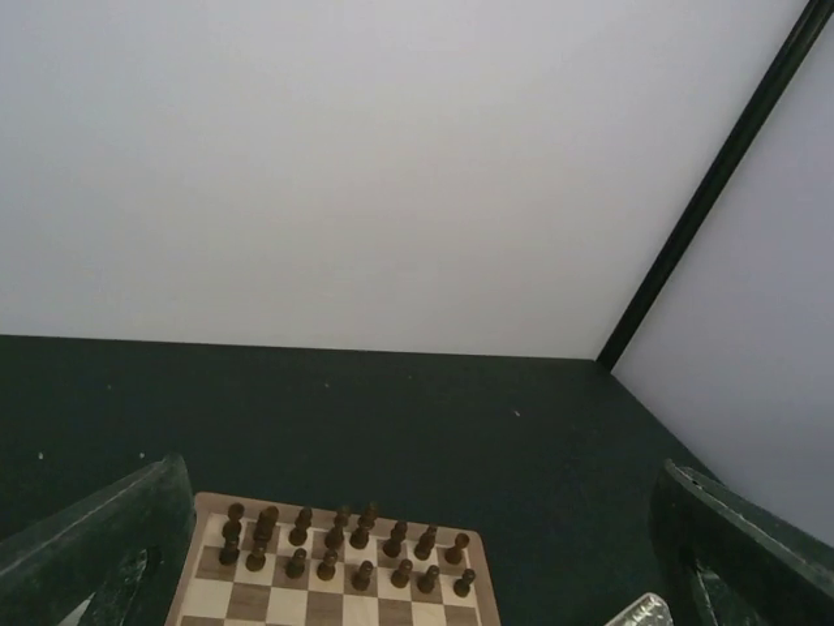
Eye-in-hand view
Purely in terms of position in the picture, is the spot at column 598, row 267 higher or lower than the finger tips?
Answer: Higher.
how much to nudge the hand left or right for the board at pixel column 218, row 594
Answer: Left: 16.2 cm.
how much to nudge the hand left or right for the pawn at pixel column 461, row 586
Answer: Right: 3.6 cm.
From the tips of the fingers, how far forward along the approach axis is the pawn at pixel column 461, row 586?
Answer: Roughly 24.3 cm.
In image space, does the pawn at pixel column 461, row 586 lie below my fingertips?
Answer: Yes.
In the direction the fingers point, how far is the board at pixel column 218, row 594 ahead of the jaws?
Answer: Roughly 19.3 cm.
